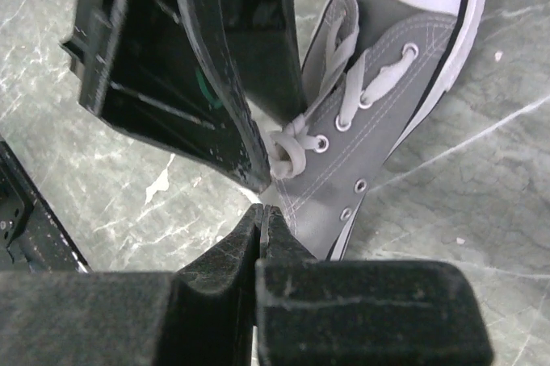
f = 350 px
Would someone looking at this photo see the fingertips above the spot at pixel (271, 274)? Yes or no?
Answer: Yes.
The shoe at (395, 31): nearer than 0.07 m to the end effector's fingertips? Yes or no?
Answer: No.
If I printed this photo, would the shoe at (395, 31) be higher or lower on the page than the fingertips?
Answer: Higher.
